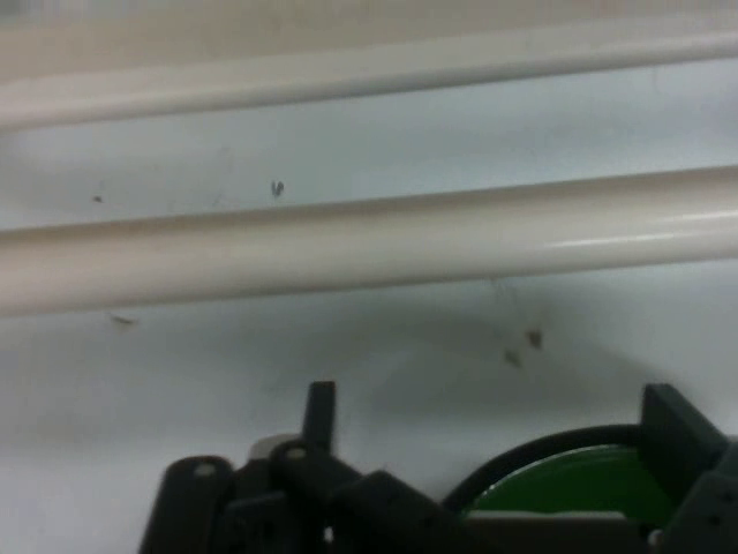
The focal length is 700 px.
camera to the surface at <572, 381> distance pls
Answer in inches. Approximately 10.6 in
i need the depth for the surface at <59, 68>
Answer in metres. Approximately 0.145 m
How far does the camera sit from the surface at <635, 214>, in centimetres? Approximately 16.0 cm
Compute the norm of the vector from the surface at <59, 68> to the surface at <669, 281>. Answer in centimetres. Approximately 22.7 cm
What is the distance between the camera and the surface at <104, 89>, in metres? Approximately 0.144 m
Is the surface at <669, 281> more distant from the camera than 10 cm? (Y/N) Y
